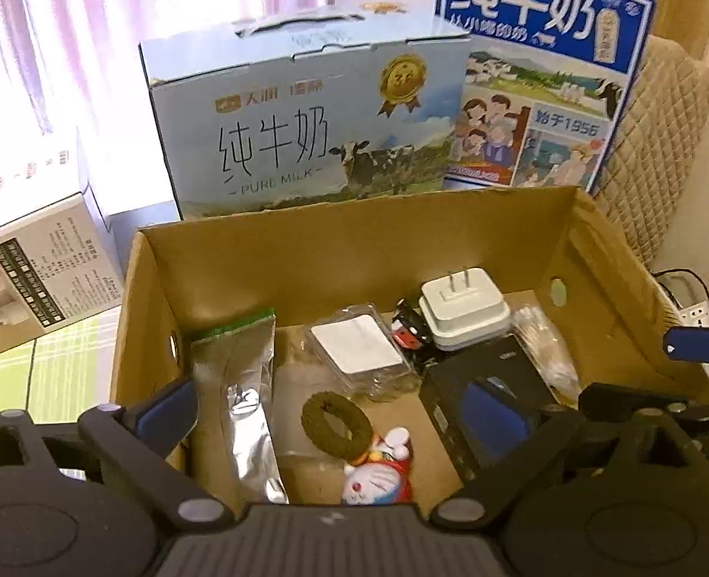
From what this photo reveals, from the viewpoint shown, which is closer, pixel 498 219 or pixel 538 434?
pixel 538 434

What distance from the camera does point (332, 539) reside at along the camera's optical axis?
5.5 centimetres

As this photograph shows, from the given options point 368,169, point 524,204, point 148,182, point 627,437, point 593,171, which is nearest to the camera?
point 627,437

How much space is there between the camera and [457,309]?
1.057 ft

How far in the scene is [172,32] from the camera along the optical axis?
3.227ft

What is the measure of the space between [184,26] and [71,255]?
0.993m

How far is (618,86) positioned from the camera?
0.367 meters

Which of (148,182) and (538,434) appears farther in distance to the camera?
(148,182)

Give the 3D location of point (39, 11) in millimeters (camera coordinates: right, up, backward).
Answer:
(-794, 703, -745)

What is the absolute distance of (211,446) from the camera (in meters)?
0.274

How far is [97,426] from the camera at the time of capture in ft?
0.261

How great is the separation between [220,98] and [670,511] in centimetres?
31.4

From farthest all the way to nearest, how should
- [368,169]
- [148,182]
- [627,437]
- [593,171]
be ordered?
[148,182] > [593,171] > [368,169] > [627,437]

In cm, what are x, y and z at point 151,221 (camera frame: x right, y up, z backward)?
(-22.1, 7.2, -44.6)

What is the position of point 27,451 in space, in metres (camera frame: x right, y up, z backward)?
(-0.062, -0.032, -0.064)

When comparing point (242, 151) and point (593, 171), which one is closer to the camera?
point (242, 151)

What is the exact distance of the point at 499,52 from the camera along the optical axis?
381 millimetres

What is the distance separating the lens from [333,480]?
0.285 meters

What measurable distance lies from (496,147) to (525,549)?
0.476 m

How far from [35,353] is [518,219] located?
434mm

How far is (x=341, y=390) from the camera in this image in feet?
0.973

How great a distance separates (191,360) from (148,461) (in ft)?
0.889

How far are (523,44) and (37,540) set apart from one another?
0.475 metres
